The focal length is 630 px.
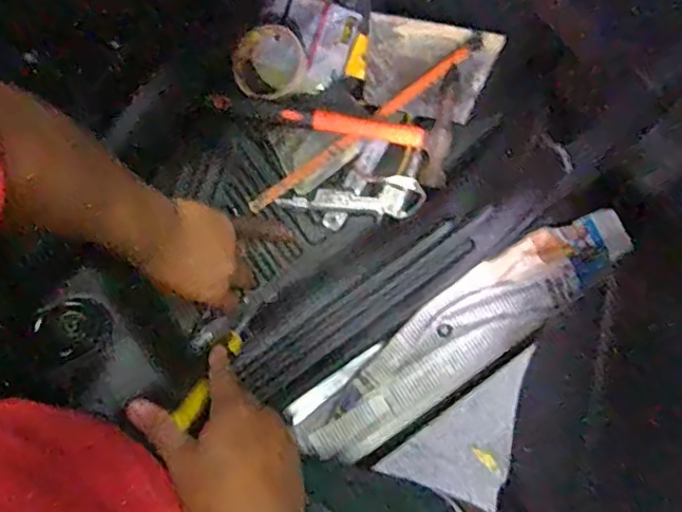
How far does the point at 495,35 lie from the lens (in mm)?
662

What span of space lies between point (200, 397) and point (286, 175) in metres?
0.291

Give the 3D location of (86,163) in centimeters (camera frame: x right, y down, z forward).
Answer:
(-21.4, -7.8, 51.3)

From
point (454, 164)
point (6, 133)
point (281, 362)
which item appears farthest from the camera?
point (454, 164)

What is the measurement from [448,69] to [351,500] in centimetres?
44.5

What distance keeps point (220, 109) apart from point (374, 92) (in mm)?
178

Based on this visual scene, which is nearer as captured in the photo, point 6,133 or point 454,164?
point 6,133

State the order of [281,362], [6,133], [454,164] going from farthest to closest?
[454,164] > [281,362] > [6,133]

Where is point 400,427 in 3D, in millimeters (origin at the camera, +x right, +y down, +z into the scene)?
(60, 173, 647)

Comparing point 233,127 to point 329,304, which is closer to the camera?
point 329,304

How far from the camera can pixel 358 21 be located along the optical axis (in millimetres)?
708

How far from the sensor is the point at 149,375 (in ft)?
1.987

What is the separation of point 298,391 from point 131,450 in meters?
0.187

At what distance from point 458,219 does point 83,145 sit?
349 millimetres

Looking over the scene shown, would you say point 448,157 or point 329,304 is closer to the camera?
point 329,304

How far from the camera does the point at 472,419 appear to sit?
0.964m

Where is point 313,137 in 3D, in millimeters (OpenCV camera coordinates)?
(-32, -137, 717)

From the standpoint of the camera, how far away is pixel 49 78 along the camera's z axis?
64.2cm

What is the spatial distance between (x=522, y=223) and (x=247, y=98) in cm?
33.9

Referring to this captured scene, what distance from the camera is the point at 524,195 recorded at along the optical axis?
0.592 metres

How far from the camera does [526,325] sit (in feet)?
2.116

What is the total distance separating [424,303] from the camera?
0.620 meters

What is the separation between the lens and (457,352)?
0.643m
